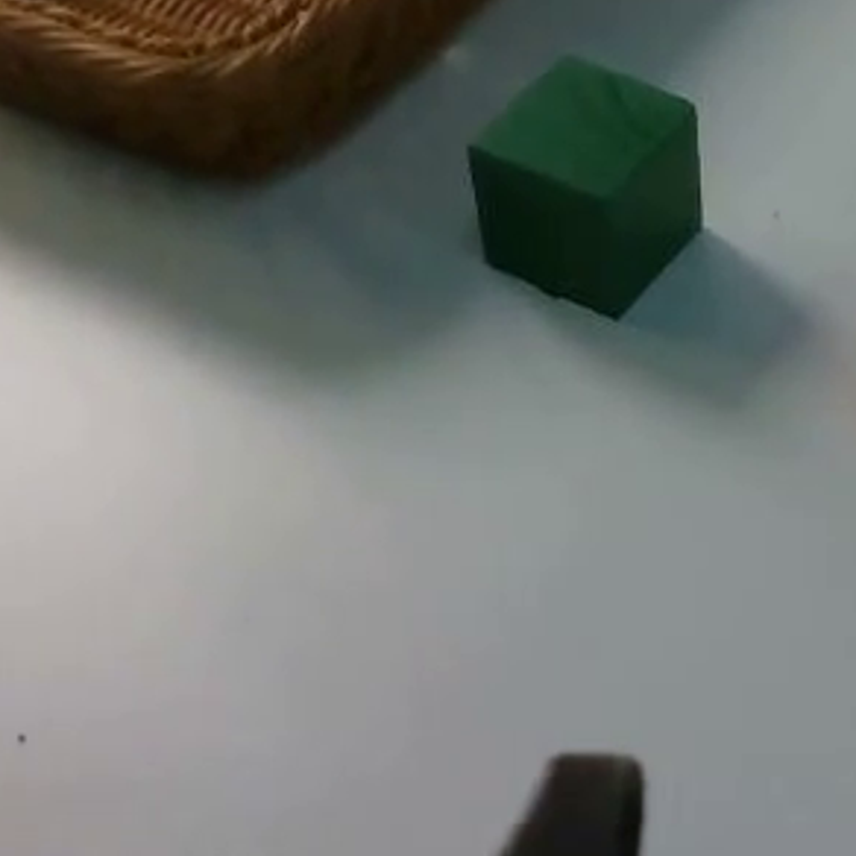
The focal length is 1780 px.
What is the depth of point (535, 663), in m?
0.458
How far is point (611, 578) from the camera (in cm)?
47.4
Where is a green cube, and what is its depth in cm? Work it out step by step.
Position in the image: (587, 171)
Opposite edges: (543, 287), (631, 76)
Apparent span = √((631 − 543)² + (287 − 76)²) = 229 px
Physical span ≈ 6.8 cm
Depth = focal length × physical span ÷ apparent span = 1780 × 6.8 ÷ 229 = 52.9 cm
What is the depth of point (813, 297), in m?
0.540
